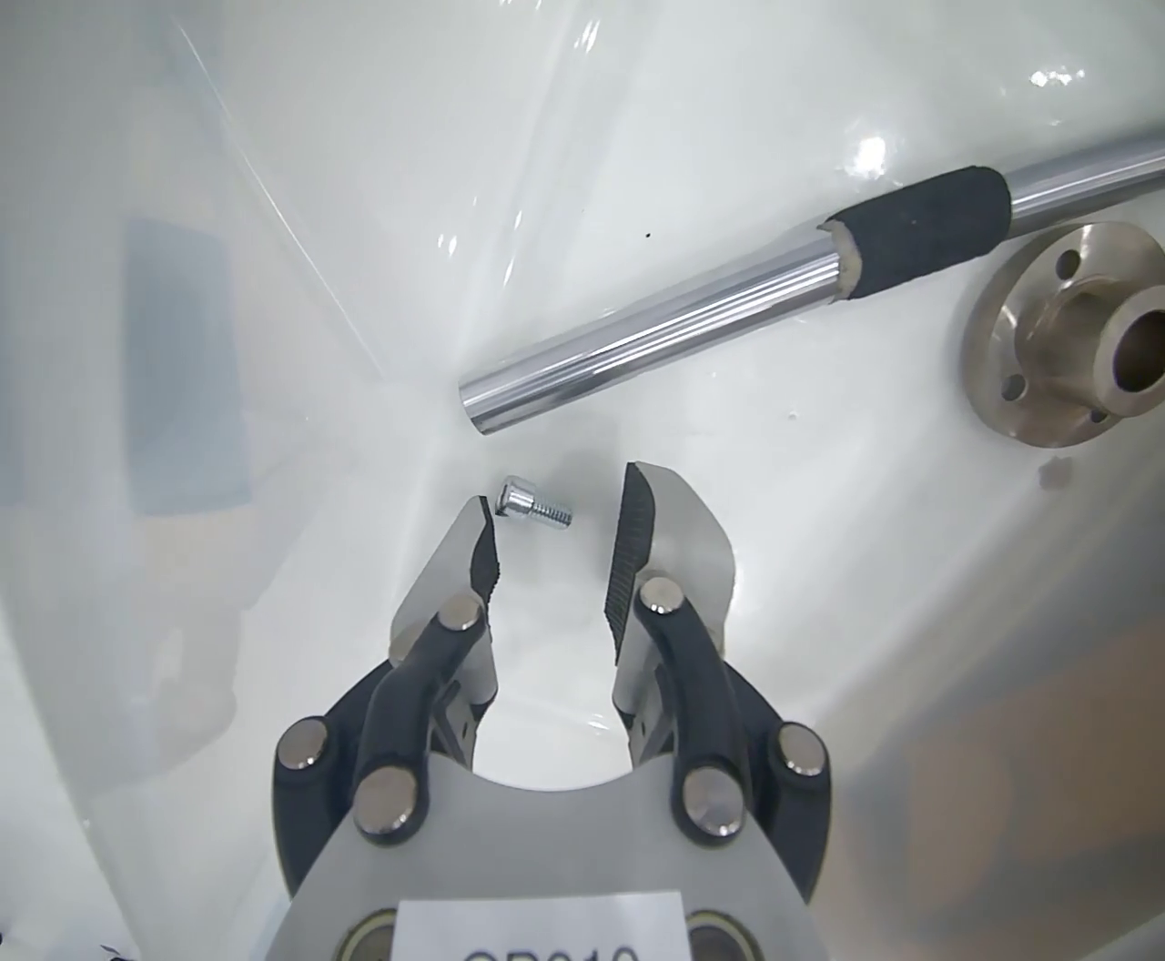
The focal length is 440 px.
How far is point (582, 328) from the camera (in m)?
0.128
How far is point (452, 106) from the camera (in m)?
0.110
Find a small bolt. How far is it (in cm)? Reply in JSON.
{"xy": [520, 499], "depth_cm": 14.7}
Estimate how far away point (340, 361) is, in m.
0.136
